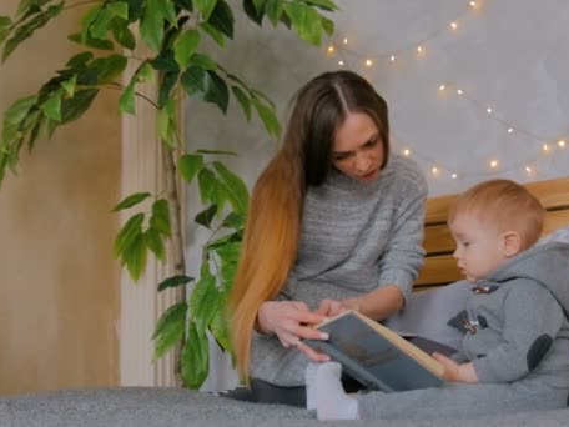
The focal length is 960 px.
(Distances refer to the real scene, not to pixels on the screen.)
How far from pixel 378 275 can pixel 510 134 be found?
0.66 meters

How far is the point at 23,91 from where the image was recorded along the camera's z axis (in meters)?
2.69

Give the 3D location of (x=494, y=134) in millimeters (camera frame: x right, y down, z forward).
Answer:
(523, -197, 2384)

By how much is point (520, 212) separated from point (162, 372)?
5.03ft

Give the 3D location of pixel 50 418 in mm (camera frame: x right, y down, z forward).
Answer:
(-331, 290, 1375)

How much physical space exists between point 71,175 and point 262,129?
1.88 ft

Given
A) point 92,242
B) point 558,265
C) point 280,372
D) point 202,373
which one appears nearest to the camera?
point 558,265

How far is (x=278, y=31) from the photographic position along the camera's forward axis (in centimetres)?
285

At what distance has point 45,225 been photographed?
2.74 m

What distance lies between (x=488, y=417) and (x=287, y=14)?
4.55ft

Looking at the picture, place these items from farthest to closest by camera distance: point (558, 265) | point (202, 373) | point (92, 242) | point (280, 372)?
point (92, 242) → point (202, 373) → point (280, 372) → point (558, 265)

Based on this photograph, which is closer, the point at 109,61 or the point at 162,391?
the point at 162,391

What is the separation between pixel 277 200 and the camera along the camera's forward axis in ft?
5.88

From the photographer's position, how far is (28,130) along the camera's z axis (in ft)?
8.11

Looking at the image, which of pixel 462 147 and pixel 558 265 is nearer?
pixel 558 265

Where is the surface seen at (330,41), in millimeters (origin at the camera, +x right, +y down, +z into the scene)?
(128, -484, 2716)

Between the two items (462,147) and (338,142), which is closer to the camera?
(338,142)

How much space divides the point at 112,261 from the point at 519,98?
1.33 m

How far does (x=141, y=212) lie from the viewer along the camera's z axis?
266 cm

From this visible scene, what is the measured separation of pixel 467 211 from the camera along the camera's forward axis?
157 centimetres

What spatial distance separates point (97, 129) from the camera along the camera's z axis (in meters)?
2.93

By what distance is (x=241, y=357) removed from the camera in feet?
5.74

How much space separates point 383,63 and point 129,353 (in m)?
1.14
